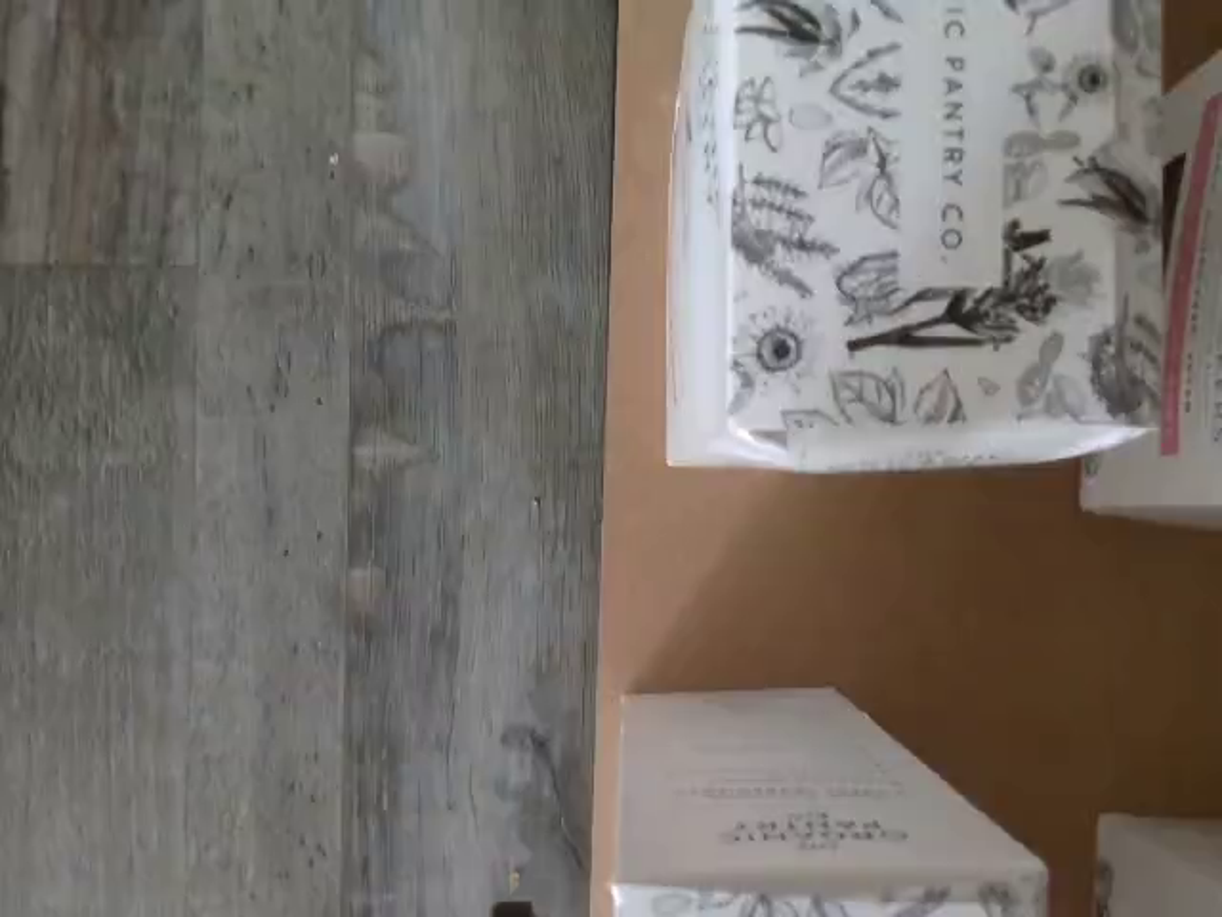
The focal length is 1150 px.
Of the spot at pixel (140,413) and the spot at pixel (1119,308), the spot at pixel (140,413) is lower.
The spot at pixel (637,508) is 70 mm above the floor.
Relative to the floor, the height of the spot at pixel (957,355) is 260 mm.
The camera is 423 mm above the floor.
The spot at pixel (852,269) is 257 mm above the floor.
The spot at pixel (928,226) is 259 mm above the floor.
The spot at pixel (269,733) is 0 mm above the floor.
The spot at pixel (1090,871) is 80 mm above the floor.
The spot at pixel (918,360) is 259 mm above the floor.
